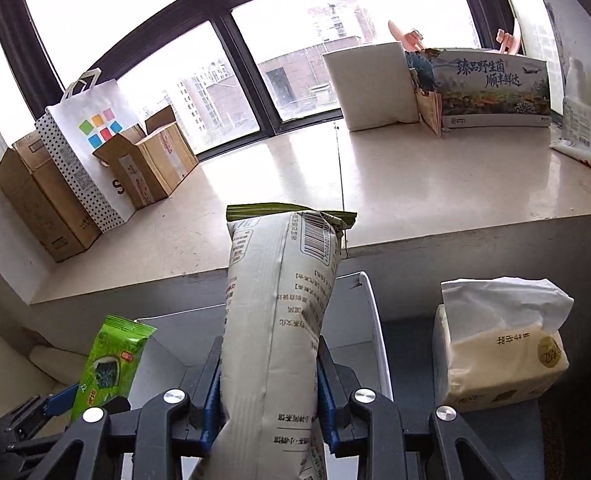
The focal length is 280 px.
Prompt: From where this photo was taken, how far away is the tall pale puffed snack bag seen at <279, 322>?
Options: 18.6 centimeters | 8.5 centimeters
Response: 8.5 centimeters

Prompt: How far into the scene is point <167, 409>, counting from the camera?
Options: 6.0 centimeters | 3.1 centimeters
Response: 6.0 centimeters

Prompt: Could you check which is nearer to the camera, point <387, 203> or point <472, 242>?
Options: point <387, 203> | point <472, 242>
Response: point <472, 242>

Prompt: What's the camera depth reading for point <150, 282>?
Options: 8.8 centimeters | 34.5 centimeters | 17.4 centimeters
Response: 34.5 centimeters

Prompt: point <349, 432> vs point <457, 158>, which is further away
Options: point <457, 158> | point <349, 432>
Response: point <457, 158>

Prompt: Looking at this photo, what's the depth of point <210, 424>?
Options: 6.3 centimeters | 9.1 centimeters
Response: 6.3 centimeters

